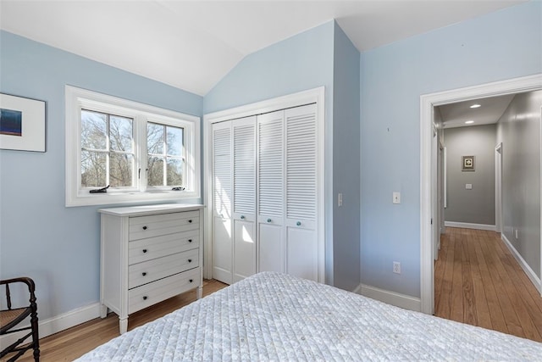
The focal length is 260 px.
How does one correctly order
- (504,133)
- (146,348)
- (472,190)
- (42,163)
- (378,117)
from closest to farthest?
1. (146,348)
2. (42,163)
3. (378,117)
4. (504,133)
5. (472,190)

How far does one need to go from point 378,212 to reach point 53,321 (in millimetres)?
2974

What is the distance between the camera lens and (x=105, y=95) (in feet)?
7.77

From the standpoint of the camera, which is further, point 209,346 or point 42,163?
point 42,163

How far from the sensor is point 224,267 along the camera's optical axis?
311cm

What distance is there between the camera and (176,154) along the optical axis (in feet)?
10.3

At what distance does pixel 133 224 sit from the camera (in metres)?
2.13

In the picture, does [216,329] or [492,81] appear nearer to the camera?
[216,329]

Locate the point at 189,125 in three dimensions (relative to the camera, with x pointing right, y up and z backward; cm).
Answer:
(-100, 68, -320)

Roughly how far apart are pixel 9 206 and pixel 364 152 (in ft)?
9.81

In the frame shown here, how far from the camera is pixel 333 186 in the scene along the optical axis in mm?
2238

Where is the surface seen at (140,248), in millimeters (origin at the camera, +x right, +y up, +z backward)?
(-1096, -568, -2186)

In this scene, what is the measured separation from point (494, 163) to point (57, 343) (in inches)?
317

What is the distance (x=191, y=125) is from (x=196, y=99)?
317 millimetres

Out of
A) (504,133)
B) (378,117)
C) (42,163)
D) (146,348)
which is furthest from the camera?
(504,133)

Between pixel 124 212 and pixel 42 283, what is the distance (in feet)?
2.63

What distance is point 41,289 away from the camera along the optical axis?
79.6 inches

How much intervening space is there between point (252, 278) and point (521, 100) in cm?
461

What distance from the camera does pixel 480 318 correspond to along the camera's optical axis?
7.64 feet

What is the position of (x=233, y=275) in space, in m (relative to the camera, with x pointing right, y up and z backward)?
(-0.43, -1.09, -3.00)

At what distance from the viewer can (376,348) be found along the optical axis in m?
0.94

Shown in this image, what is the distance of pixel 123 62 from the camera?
7.95 feet

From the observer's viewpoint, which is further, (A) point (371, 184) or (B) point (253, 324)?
(A) point (371, 184)
